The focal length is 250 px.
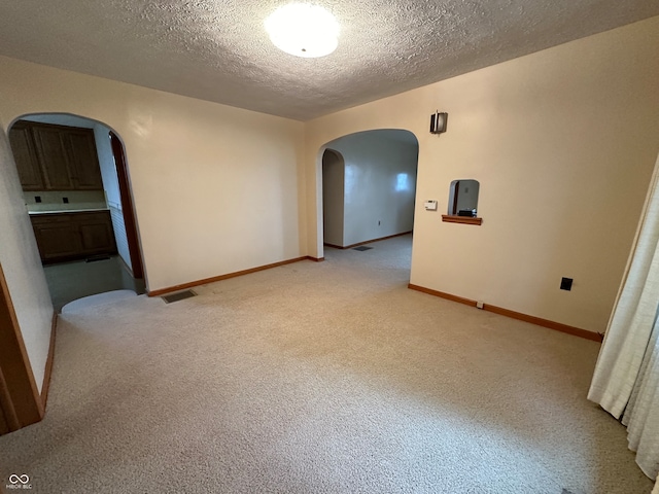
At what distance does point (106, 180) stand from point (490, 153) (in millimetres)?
6515

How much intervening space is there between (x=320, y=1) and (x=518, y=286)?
296 centimetres

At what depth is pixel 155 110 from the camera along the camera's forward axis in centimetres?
299

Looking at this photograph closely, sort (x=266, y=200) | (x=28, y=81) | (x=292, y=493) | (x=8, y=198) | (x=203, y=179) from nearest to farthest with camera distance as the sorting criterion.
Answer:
(x=292, y=493) < (x=8, y=198) < (x=28, y=81) < (x=203, y=179) < (x=266, y=200)

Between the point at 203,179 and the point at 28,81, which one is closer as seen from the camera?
the point at 28,81

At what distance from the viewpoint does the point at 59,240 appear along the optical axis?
471cm

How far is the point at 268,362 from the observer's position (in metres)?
2.00

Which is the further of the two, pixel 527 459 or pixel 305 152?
pixel 305 152

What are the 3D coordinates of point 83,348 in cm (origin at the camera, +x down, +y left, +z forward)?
(87, 211, 218)

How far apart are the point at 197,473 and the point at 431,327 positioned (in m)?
2.11

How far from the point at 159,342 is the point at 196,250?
1552 mm

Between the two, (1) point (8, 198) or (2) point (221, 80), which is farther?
(2) point (221, 80)

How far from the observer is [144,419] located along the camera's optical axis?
1.51 metres

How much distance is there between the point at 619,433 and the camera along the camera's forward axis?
140 centimetres

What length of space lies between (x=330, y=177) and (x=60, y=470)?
546 centimetres

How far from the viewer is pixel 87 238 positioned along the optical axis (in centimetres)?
501

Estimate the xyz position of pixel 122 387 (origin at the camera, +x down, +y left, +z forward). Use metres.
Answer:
(0.97, 1.43, 1.75)

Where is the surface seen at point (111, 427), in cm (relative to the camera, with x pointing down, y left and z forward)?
(103, 124, 145)

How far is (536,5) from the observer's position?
5.27ft

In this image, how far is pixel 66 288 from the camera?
11.9 ft

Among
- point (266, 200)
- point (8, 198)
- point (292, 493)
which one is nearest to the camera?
point (292, 493)

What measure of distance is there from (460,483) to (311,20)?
268 cm

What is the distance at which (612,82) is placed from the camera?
197 cm
